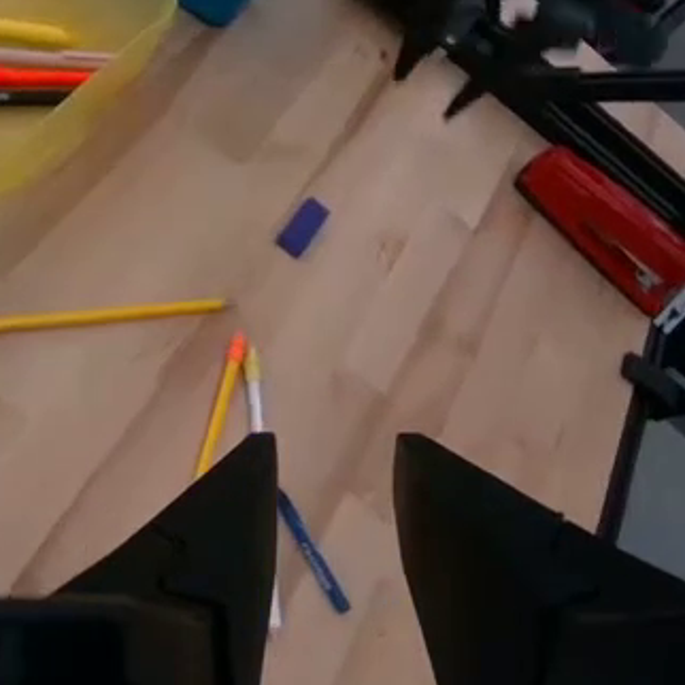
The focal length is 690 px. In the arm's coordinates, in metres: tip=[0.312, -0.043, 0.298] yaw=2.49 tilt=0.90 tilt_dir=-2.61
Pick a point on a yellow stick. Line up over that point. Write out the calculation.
Yellow stick: at (237, 343)
Spot straight below the gripper: (49, 626)
Gap right in the picture ≈ 0.091 m
Gap up in the picture ≈ 0.176 m
Picture right, in the arm's axes = (cos(yaw), sin(yaw)) = (cos(2.49), sin(2.49)) = (-0.795, 0.606)
Picture up, in the arm's axes = (-sin(yaw), cos(yaw)) = (-0.606, -0.795)
Move = gap right × picture right + gap up × picture up = 0.091 × (-0.795, 0.606) + 0.176 × (-0.606, -0.795) = (-0.179, -0.085) m
Goal = tip + move = (0.312, -0.043) + (-0.179, -0.085) = (0.133, -0.128) m
Length of the move = √((-0.179)² + (-0.085)²) = 0.198 m
Lined up already (within 0.02 m)? 0.198 ≥ 0.02, so no
